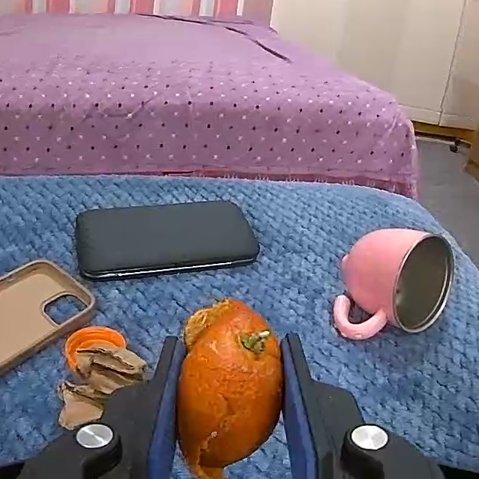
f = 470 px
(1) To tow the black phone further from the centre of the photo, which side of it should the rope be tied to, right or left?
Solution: left
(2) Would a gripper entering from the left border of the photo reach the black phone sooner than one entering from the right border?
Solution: yes
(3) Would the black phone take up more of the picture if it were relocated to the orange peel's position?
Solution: yes
